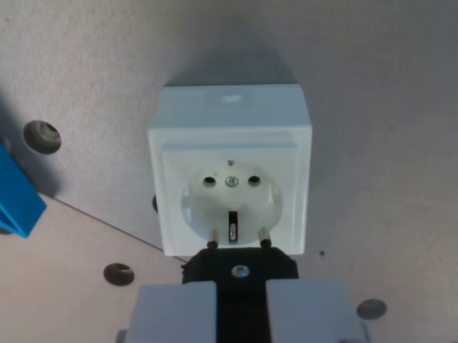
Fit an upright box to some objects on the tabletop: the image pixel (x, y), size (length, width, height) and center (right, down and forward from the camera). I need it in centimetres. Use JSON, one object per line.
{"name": "white power socket", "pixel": [232, 161], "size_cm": [5.9, 5.9, 4.7], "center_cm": [0.1, -0.3, 18.6]}

